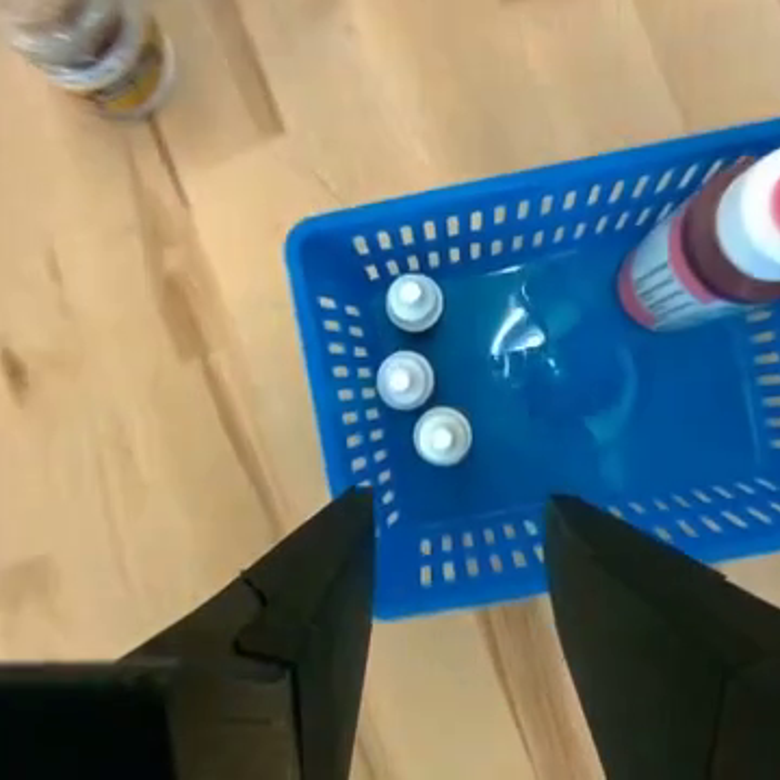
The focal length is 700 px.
**Sideways move to line up with the blue basket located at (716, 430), please. In cm, please. A rough figure will do. Tell me briefly.**
Looks like 10 centimeters to the right.

**Along the gripper's pointing direction, how far is the fingertip plane from the small white-capped bottle located at (440, 430)? In cm, please. A rough figure will do. Tell me briefly.**
About 9 centimeters.

**how far is the tiny bottle located at (406, 371) away from the gripper tips
In cm, please. A rough figure will do. Tell me briefly.**
roughly 10 centimeters

**What's the distance to the blue basket from the camera position? In cm, please. A rough figure will do. Tell me briefly.**
About 24 centimeters from the camera.

